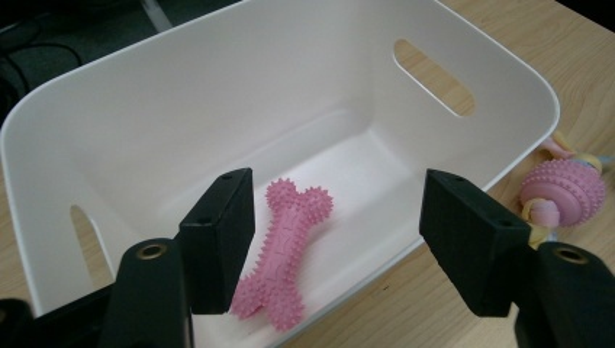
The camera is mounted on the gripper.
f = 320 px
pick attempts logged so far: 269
- What's the camera depth reading for pixel <428, 110>? (in cm) Number only.
= 25.4
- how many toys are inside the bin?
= Just one
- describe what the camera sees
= A white bin on a wood-look table holds a pink spiky bone-shaped toy, with a bumpy pink ball toy outside to the right and black gripper fingers in front.
- How far into the scene is pixel <451, 289>, counting from the camera? (in cm) Number only.
= 26.1
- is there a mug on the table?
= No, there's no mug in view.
- Depth to the pink spiky bone toy at <286, 245>, please. (in cm) Number only.
= 24.2
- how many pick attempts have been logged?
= 269 pick attempts
